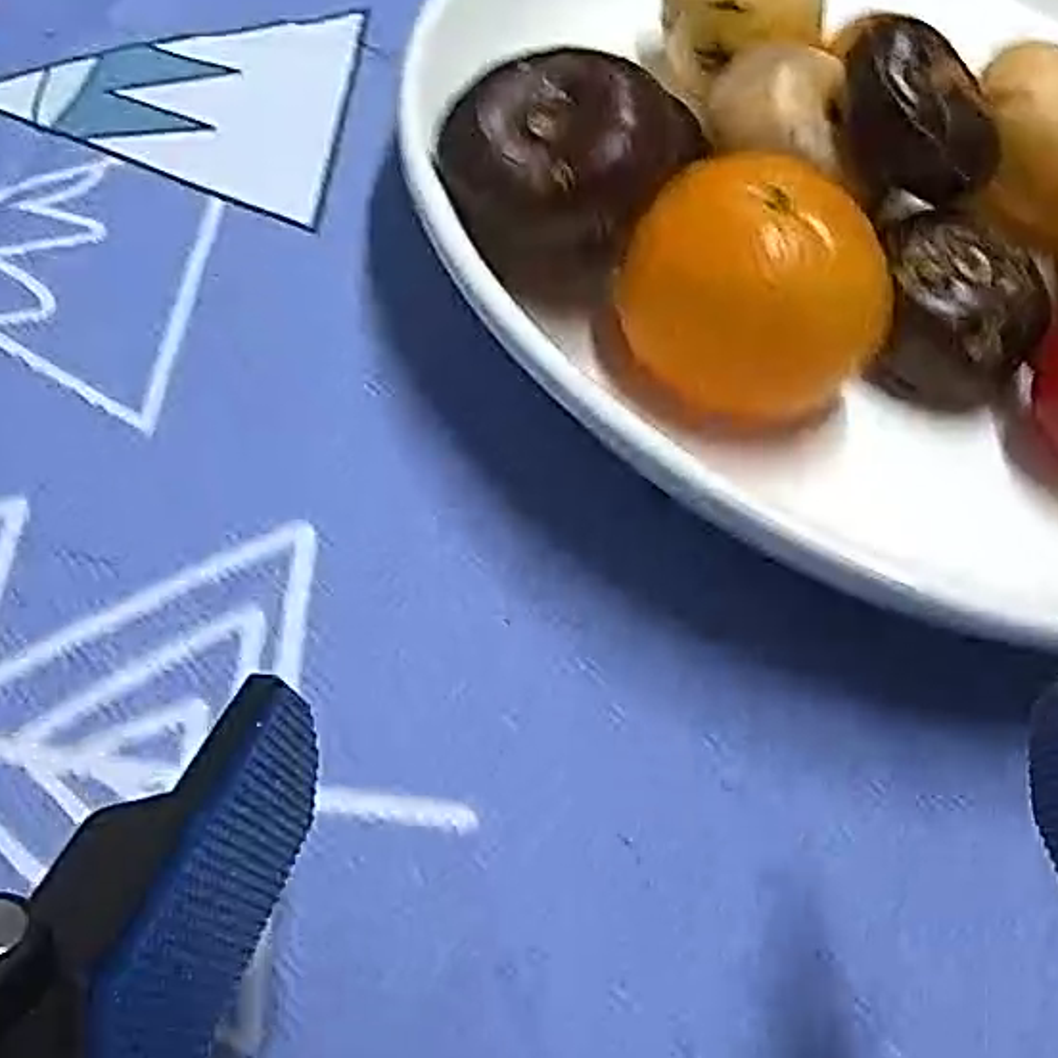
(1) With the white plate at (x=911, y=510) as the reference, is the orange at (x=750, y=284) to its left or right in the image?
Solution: left
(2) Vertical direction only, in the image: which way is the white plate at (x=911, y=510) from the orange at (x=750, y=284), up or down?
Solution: down
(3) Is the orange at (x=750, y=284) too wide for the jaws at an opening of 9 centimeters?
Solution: nope
